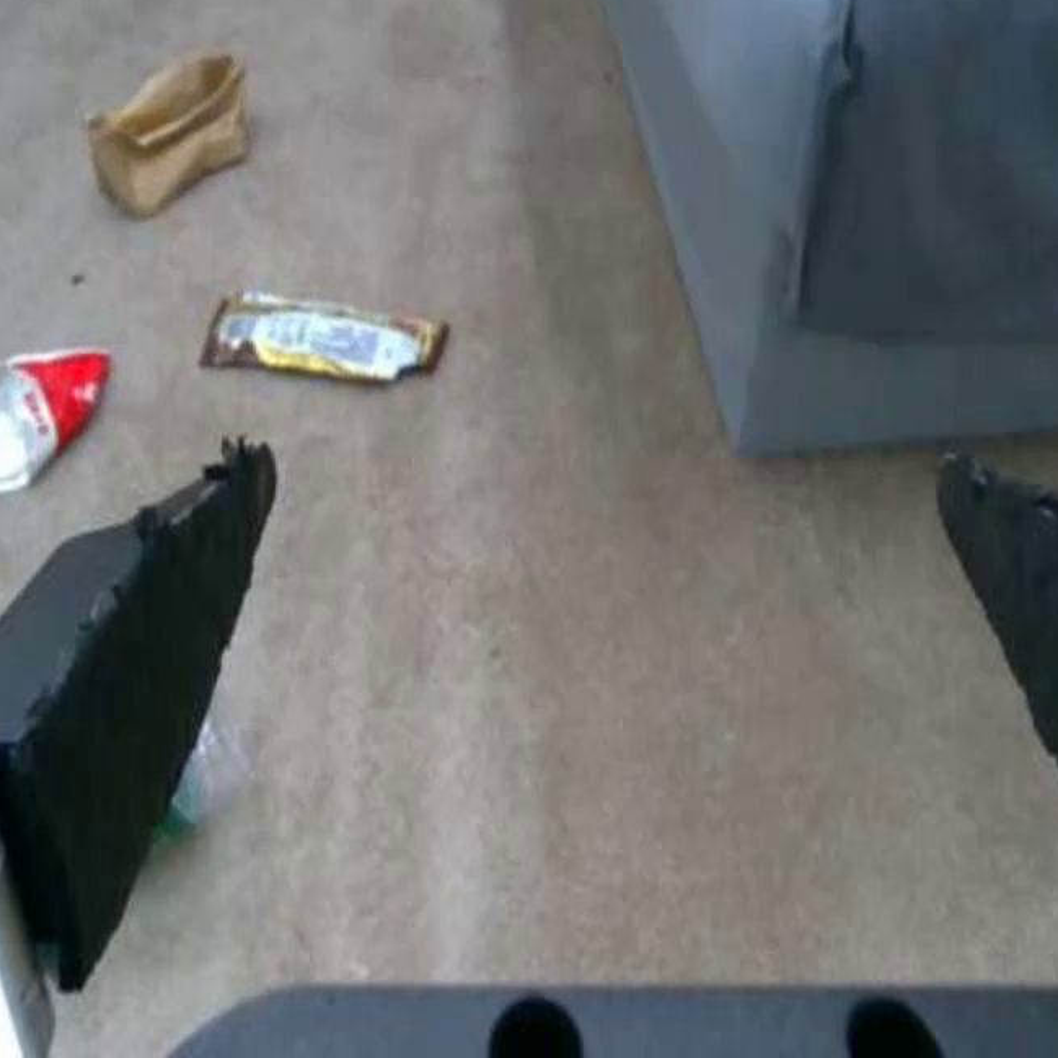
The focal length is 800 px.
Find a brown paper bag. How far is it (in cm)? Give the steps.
Pixel: (178, 131)
Edge pixels: (99, 179), (244, 88)
Size in the image = √((244 - 99)² + (179 - 88)²) = 171 px
Physical size ≈ 16.8 cm
Distance = focal length · physical size / size in the image = 800 · 16.8 / 171 = 78.6 cm
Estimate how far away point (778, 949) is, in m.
0.427
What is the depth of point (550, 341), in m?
0.698
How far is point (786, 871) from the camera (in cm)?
44.9
